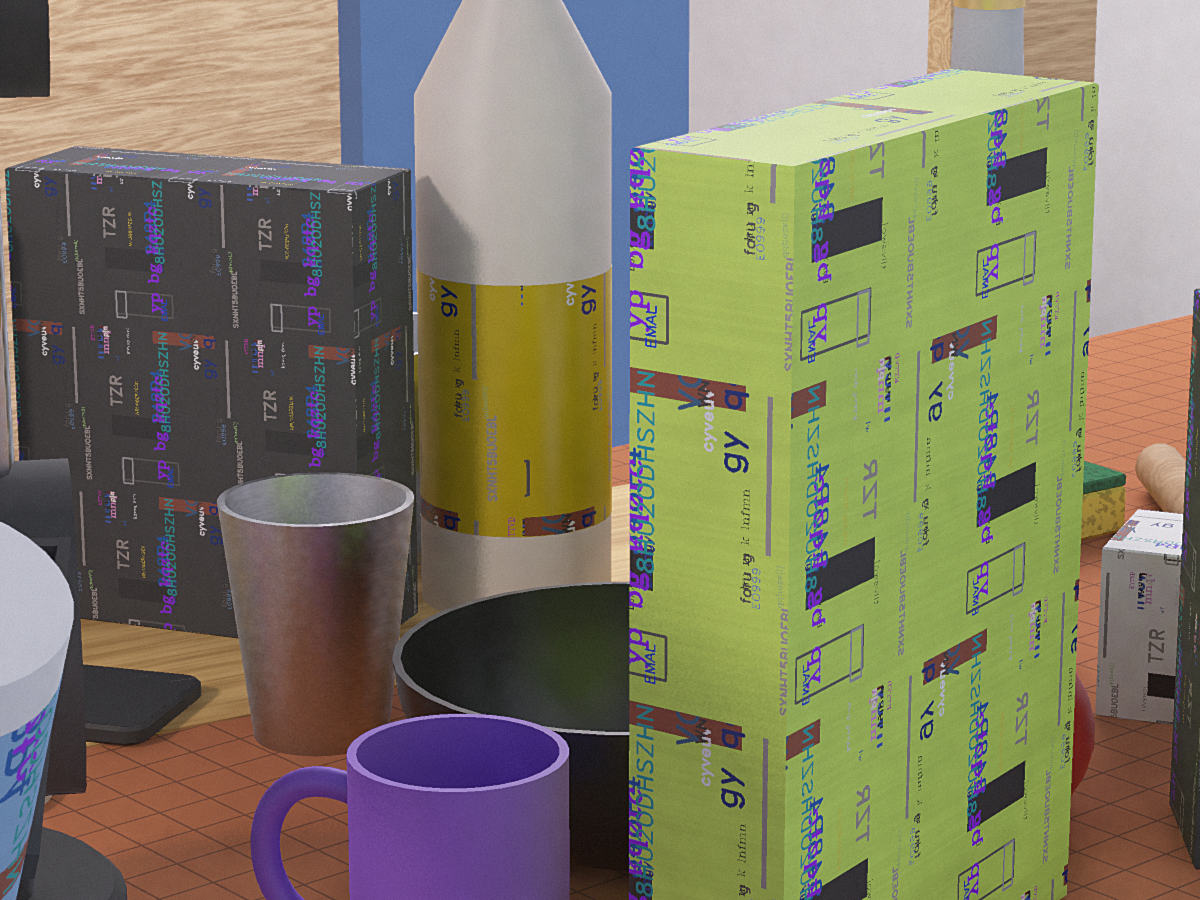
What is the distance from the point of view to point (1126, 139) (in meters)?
5.119

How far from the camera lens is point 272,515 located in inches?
52.03

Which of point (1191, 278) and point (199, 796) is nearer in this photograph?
point (199, 796)

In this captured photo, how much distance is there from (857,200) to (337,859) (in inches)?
14.40

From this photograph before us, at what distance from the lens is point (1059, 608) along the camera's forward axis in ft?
3.648

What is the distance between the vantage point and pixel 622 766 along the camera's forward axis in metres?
1.115

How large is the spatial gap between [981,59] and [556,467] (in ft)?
0.878

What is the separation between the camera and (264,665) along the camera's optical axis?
1.283 metres

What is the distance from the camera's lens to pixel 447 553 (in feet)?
4.777

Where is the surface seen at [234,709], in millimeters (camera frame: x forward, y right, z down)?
(1341, -152, 108)

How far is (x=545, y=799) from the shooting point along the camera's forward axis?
3.367ft

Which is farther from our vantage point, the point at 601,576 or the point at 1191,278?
the point at 1191,278

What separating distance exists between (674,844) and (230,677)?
419 millimetres

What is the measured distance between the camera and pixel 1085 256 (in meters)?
1.087

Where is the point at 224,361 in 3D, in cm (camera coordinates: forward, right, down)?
(139.7, -16.3, -3.8)

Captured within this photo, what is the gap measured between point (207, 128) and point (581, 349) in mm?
3688

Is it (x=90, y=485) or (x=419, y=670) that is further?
(x=90, y=485)
